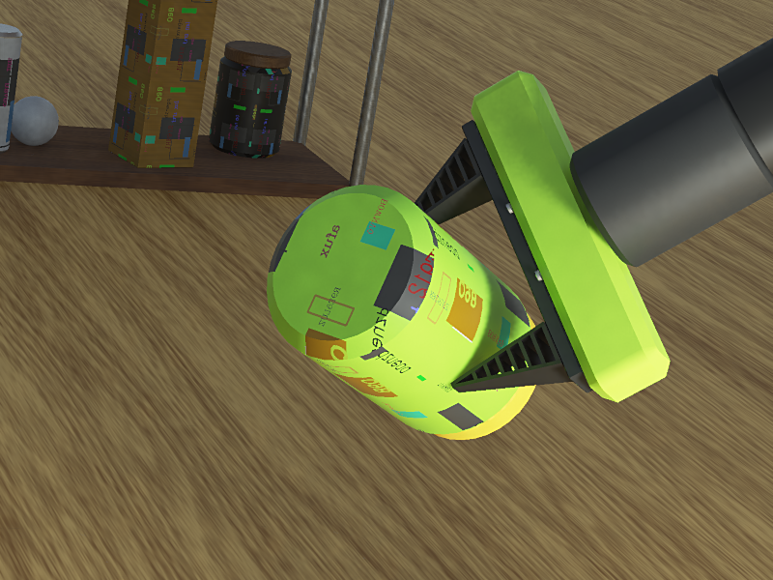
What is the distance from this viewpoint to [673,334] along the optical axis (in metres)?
2.257

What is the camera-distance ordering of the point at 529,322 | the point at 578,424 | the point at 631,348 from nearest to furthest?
the point at 631,348 < the point at 529,322 < the point at 578,424

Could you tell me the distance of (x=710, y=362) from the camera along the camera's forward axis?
2.187 m

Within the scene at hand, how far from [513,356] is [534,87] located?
0.383ft

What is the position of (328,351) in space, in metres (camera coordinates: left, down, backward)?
(0.023, 0.024, -0.871)

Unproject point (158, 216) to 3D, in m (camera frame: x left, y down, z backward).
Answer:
(0.239, -0.077, -2.357)

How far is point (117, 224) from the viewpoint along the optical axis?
90.57 inches

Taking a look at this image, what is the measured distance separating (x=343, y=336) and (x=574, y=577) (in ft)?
2.636

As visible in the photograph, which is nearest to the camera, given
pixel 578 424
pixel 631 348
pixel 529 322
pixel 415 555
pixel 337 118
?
pixel 631 348

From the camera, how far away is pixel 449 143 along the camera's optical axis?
114.58 inches

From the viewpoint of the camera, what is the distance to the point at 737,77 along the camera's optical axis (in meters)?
0.873

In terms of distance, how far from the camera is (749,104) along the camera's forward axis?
0.865 m

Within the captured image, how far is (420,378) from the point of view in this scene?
89.6cm

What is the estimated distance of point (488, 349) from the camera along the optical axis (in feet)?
2.999

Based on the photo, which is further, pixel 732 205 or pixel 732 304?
pixel 732 304

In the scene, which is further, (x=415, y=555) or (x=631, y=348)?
(x=415, y=555)

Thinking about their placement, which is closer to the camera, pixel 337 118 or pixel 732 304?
pixel 732 304

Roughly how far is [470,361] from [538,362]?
0.092 ft

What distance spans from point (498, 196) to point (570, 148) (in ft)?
0.121

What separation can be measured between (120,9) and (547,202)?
2.574 metres

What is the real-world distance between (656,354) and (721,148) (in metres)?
0.083

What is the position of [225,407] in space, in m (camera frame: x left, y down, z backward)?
(0.132, 0.096, -1.846)

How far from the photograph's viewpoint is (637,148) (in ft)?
2.886
